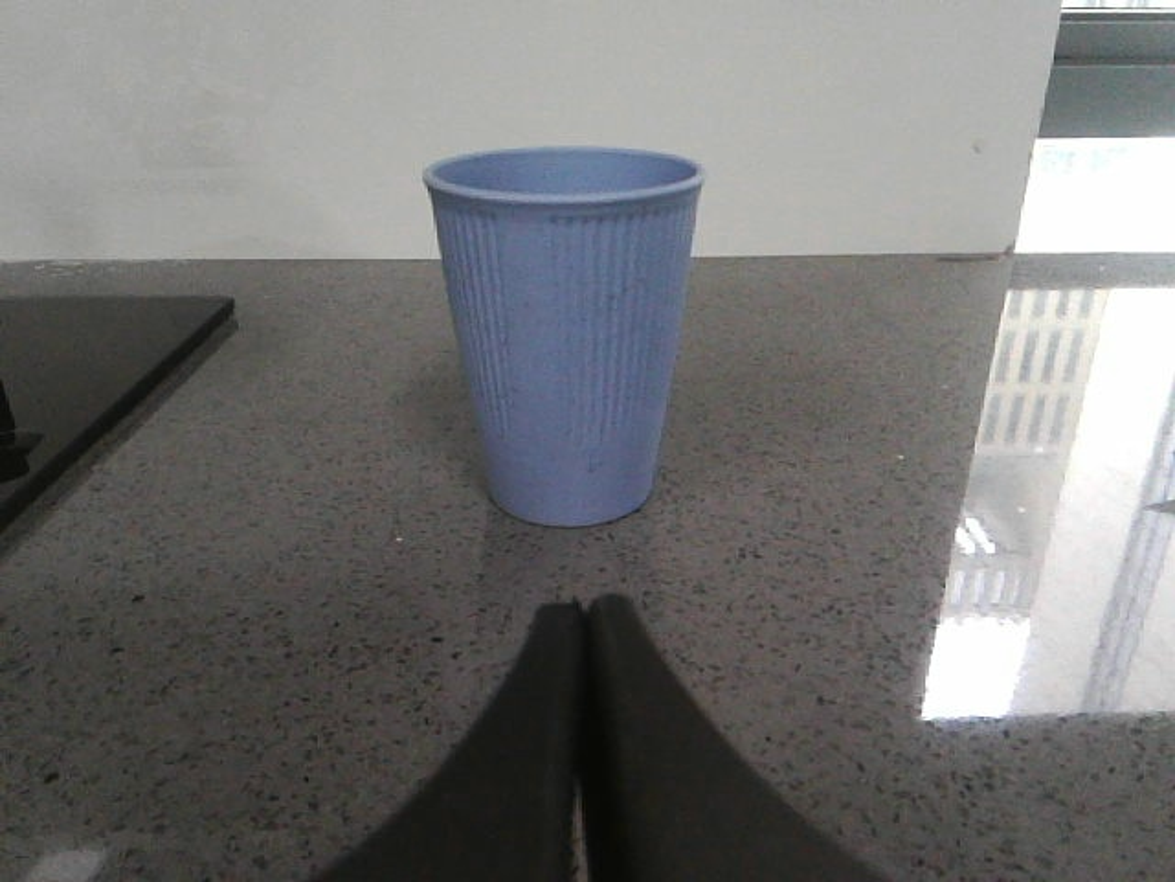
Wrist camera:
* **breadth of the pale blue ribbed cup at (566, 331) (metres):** 0.065
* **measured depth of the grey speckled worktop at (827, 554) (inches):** 10.9
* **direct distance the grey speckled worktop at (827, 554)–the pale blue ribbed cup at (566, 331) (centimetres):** 10.7
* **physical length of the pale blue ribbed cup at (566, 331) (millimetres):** 124
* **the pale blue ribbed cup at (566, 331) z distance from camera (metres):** 0.243
